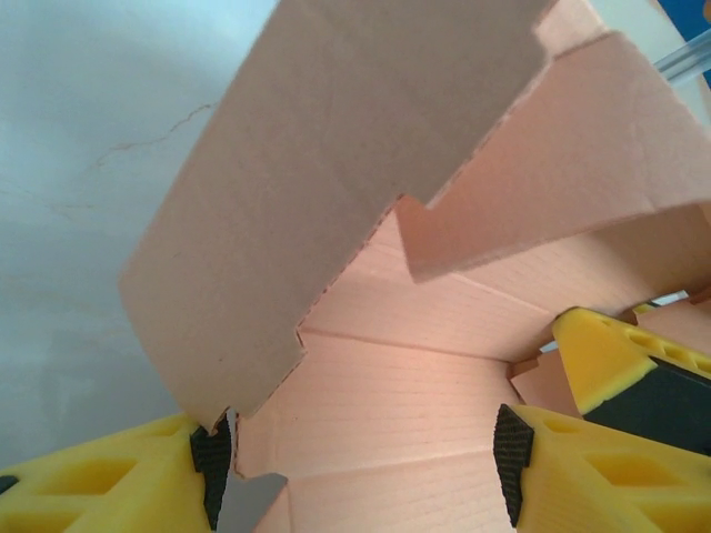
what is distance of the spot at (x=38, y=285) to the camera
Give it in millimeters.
It's about 143 millimeters away.
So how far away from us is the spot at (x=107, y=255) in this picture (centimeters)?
16.0 centimeters from the camera.
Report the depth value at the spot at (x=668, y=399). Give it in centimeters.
Close to 15.8 centimeters.
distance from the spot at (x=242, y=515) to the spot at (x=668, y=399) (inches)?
My estimate is 6.4 inches.
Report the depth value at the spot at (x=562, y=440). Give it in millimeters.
Roughly 72 millimeters from the viewpoint.
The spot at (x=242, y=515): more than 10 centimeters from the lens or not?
yes
